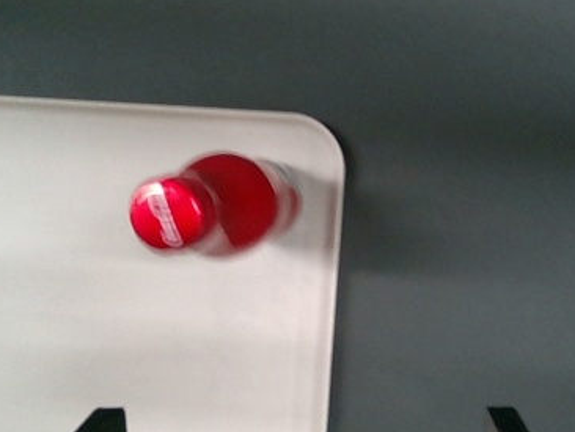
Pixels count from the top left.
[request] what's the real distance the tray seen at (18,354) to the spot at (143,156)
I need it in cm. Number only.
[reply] 16.2
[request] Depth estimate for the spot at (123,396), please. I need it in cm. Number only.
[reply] 42.0
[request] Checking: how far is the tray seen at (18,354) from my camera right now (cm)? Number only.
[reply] 42.8
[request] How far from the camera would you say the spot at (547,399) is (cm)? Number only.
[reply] 38.7
